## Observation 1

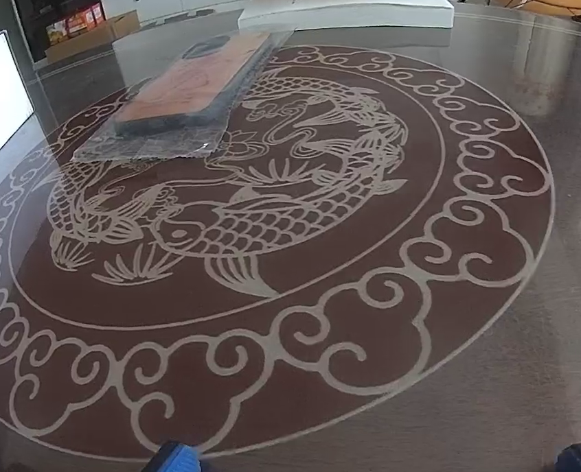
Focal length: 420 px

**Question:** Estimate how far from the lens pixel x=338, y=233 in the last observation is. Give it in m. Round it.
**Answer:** Approximately 0.17 metres.

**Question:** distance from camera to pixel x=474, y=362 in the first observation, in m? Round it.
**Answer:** About 0.12 metres.

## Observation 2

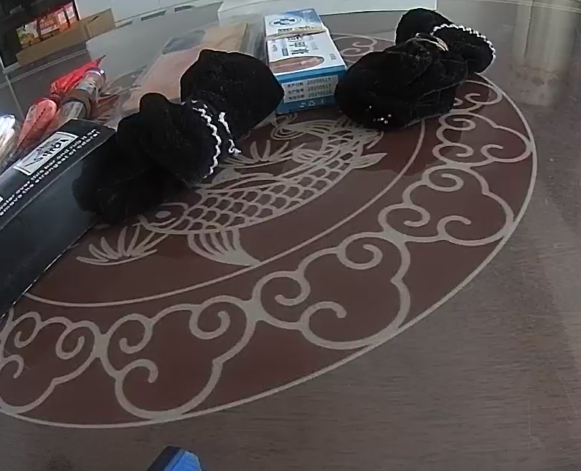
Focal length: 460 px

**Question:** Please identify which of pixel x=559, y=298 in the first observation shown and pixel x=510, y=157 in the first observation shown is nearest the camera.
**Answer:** Pixel x=559, y=298 in the first observation shown is the nearer one.

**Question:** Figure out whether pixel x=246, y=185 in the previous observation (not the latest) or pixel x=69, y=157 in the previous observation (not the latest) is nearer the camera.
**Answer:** Pixel x=246, y=185 in the previous observation (not the latest) is nearer.

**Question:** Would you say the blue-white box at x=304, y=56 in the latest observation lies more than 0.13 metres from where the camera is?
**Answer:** yes

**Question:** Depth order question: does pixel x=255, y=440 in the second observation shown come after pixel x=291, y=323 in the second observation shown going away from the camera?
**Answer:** no

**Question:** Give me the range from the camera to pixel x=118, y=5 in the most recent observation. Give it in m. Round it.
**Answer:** Roughly 2.70 metres.

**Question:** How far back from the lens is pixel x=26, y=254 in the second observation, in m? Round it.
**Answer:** Close to 0.18 metres.

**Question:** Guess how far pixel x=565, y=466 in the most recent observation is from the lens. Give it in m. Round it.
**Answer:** The depth is 0.09 metres.

